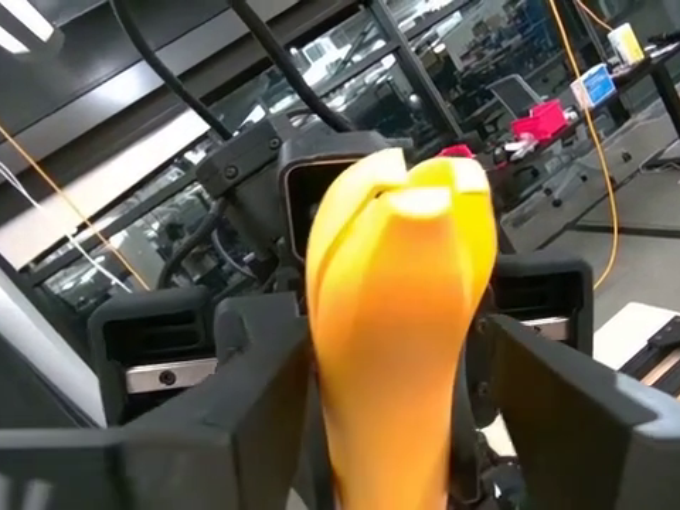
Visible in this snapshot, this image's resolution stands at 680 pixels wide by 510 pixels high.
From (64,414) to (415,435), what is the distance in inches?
134.90

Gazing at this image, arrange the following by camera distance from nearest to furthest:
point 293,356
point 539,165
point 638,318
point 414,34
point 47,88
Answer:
point 293,356 → point 638,318 → point 47,88 → point 414,34 → point 539,165

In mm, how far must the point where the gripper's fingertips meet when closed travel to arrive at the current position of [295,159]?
83

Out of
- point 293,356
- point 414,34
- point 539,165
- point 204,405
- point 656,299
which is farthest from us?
point 539,165

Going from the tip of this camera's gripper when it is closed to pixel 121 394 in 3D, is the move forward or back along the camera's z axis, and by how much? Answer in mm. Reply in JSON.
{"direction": "forward", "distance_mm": 55}

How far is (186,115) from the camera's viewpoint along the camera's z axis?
3.22 meters

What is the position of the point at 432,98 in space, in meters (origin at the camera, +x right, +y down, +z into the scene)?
(0.726, -1.219, 3.535)

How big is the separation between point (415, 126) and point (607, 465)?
3.84 meters

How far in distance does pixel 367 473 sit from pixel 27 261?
3737 mm

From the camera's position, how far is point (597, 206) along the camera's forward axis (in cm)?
306.8

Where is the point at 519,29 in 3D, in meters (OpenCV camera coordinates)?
(1.472, -1.854, 3.670)

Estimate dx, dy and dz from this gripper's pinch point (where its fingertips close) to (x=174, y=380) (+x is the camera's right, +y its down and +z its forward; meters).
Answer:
(-0.075, 0.026, 0.058)

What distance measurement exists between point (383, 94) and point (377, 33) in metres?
0.46

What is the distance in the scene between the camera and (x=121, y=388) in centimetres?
16.3

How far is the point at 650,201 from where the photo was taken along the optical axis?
2671 millimetres

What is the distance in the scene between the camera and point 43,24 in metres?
1.92

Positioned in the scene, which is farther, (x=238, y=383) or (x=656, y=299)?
(x=656, y=299)

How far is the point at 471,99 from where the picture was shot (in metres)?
3.69

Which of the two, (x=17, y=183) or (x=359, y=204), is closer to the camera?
(x=359, y=204)

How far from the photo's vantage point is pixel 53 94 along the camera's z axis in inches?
116.48

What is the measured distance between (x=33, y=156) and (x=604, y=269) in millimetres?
3467

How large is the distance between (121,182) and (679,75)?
4449 mm

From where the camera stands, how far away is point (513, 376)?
0.09 m

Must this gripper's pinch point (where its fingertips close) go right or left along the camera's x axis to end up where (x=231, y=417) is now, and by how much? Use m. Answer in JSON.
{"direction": "left", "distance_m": 0.030}

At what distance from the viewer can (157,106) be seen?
3169mm

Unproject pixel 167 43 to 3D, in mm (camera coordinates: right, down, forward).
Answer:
(-1133, -1400, 3068)

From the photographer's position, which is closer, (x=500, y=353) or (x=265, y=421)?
(x=265, y=421)
